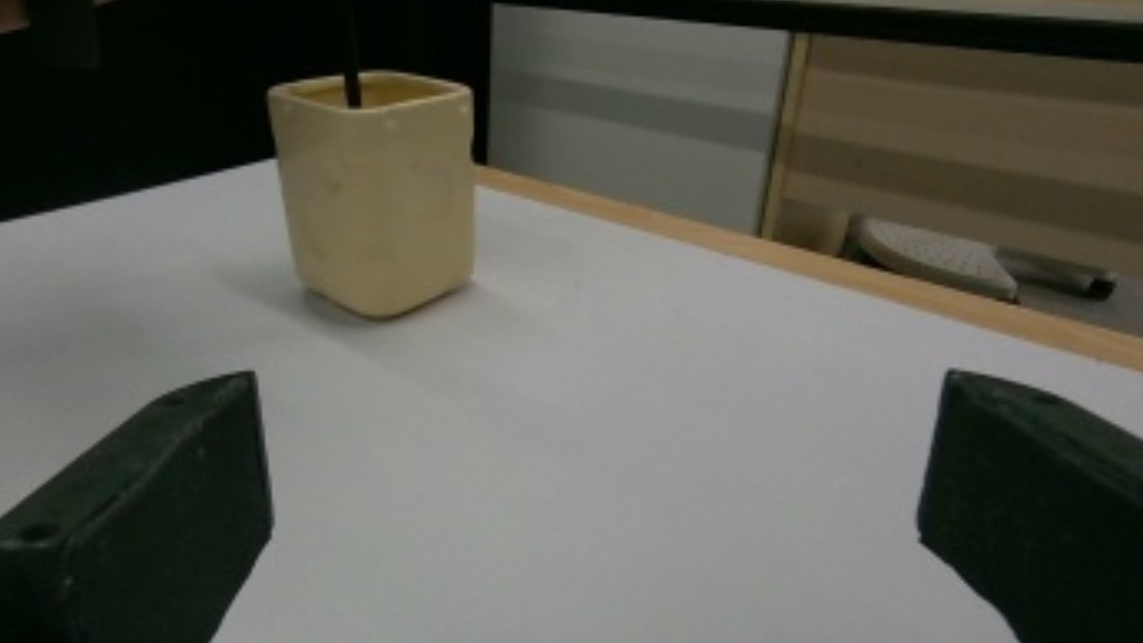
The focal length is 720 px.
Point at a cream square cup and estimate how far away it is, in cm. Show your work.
Position in the image: (376, 193)
Edges: (283, 195), (472, 195)
Size in pixels = 472 - 283 = 189 px
Real size ≈ 9.7 cm
Depth = focal length × real size / size in pixels = 720 × 9.7 / 189 = 37.0 cm
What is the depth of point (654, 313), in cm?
39.2
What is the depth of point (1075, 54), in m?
0.866
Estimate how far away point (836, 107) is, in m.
1.388
